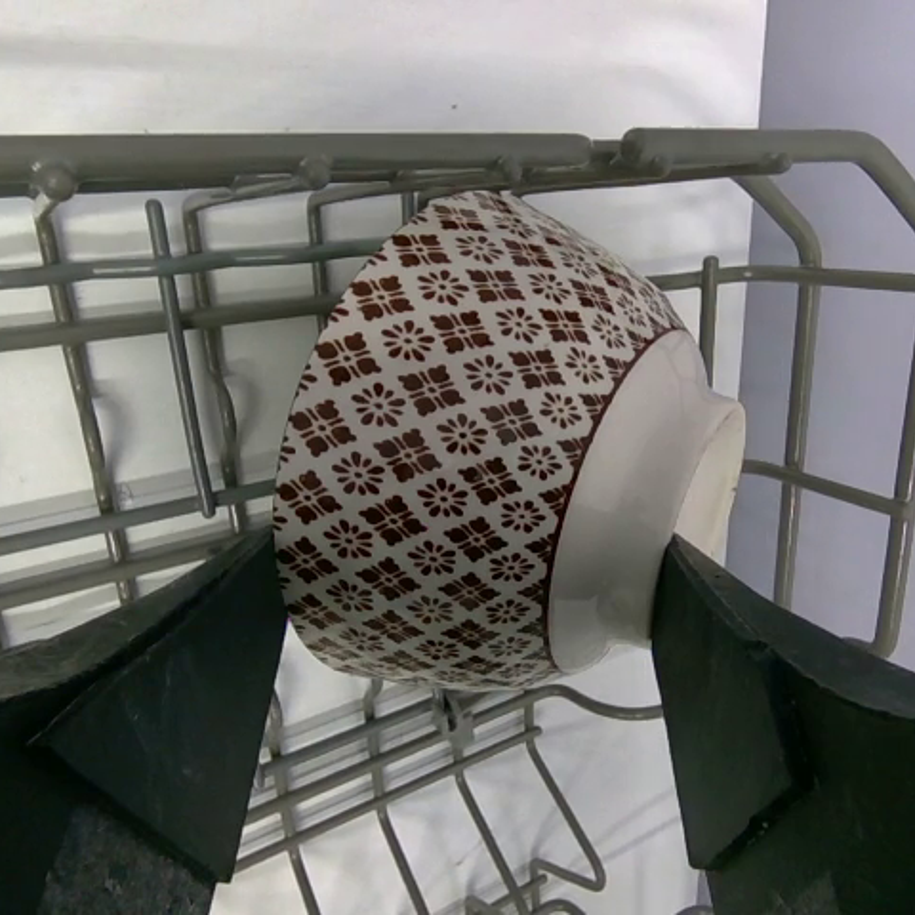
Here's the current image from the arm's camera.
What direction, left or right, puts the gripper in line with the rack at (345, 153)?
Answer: Left
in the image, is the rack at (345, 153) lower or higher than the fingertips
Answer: Higher
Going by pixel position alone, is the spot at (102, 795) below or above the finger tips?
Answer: Below
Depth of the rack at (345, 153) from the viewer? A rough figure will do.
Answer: 9 cm
